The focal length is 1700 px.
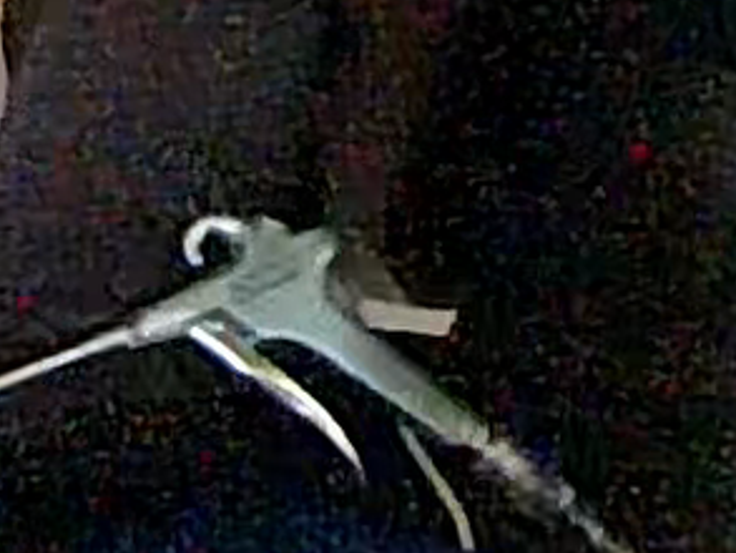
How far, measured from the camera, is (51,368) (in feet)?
1.94

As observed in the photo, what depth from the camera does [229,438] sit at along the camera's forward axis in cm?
60.1

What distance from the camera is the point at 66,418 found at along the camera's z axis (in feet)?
1.94

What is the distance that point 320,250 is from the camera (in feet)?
2.04

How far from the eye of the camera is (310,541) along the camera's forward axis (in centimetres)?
59.8

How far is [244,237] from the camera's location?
0.62 metres

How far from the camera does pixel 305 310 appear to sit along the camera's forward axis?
617 mm

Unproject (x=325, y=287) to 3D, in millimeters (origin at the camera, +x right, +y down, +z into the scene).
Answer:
(-16, 4, 623)

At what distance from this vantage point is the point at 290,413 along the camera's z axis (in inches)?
23.83

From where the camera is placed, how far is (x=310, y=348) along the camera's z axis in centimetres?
61.0
